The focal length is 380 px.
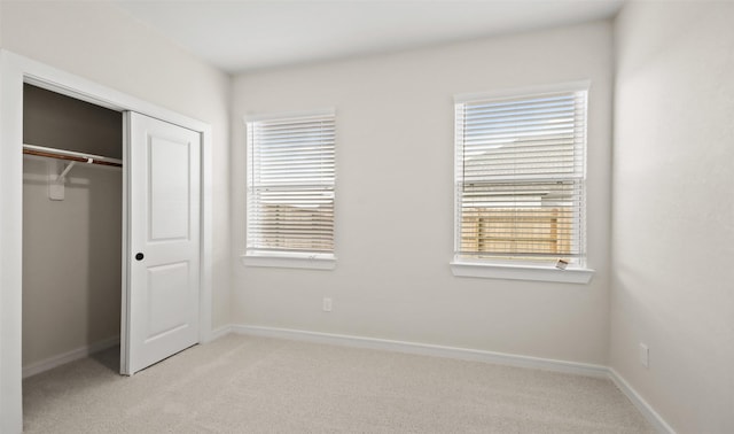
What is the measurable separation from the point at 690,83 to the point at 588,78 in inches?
40.2

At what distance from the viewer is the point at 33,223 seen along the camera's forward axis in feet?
9.39

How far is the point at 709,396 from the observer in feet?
5.65

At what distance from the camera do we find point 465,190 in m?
3.15

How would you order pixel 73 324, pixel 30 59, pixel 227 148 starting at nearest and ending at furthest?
pixel 30 59, pixel 73 324, pixel 227 148

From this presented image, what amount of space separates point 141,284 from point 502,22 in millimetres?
3373

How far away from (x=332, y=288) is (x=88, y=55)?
253 centimetres

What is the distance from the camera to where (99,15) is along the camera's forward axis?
2543 mm

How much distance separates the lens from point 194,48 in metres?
3.26

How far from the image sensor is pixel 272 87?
370cm

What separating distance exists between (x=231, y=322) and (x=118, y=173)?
1.80m

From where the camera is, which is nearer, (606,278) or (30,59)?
(30,59)

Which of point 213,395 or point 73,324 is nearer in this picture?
point 213,395

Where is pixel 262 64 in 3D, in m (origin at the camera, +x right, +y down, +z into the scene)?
(-1.00, -1.45, 3.60)

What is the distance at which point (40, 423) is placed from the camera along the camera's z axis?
84.7 inches

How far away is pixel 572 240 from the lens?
2910mm

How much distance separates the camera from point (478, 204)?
10.3 feet

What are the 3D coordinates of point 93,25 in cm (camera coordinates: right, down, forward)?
(-182, -127, 251)

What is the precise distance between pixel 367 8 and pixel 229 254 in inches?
103

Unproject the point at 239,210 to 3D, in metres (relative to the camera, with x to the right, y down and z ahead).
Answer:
(-1.30, -0.06, 3.84)

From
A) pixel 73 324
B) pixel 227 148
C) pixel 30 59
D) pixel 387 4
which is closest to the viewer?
pixel 30 59

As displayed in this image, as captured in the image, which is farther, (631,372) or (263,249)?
(263,249)

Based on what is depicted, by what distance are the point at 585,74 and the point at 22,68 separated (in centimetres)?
363
